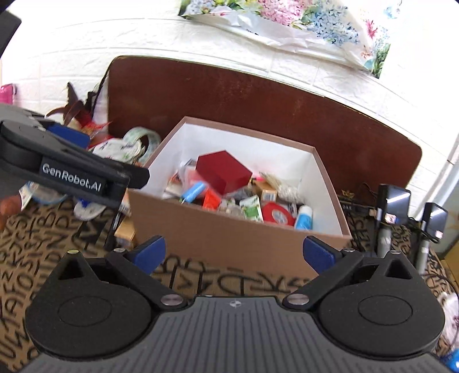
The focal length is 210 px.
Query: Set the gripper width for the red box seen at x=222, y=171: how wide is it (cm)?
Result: 9.4
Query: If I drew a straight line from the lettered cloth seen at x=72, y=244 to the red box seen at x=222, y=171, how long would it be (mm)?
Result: 295
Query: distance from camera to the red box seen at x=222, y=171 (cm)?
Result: 37.6
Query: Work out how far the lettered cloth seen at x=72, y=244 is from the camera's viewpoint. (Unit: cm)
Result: 26.5
